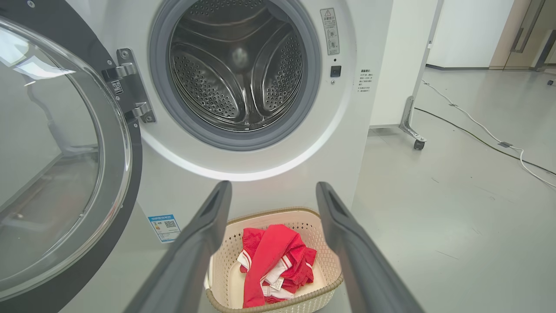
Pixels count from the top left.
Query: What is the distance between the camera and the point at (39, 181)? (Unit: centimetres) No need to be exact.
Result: 23 centimetres
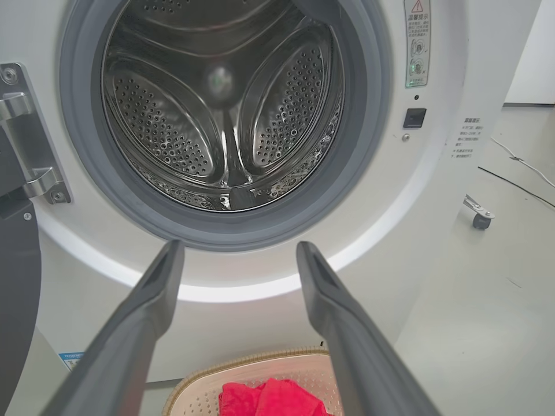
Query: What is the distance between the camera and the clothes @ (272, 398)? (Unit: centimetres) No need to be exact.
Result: 37 centimetres
